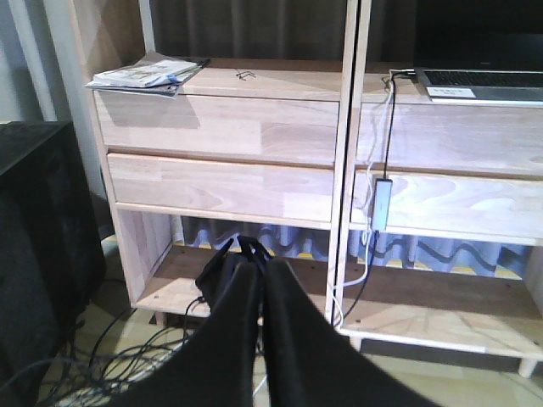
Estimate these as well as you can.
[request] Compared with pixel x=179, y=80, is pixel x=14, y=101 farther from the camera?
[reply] Yes.
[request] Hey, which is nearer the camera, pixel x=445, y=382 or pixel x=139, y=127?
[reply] Pixel x=139, y=127.
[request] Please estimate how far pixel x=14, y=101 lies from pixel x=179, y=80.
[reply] About 835 millimeters.
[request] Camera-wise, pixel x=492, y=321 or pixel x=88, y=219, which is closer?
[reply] Pixel x=492, y=321.
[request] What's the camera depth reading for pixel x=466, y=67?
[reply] About 976 millimeters.
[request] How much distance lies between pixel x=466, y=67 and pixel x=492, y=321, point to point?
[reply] About 659 millimeters.
